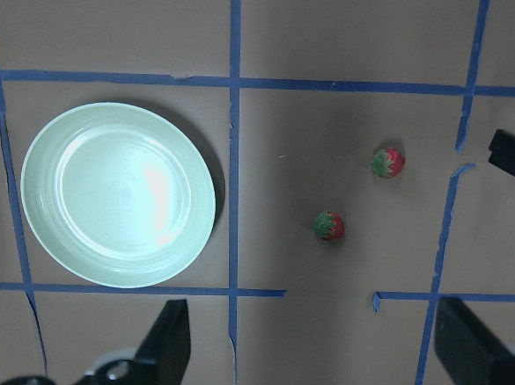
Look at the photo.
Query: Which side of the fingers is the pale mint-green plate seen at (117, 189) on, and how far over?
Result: The lateral move that lines the hand up with the pale mint-green plate is 0.192 m left.
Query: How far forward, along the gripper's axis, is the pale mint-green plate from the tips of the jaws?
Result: Measured along the approach axis, the fingertips are short of the pale mint-green plate by 0.280 m.
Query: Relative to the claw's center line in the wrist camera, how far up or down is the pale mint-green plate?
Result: The up/down offset of the pale mint-green plate from the tool axis, in the gripper frame, is 0.002 m up.
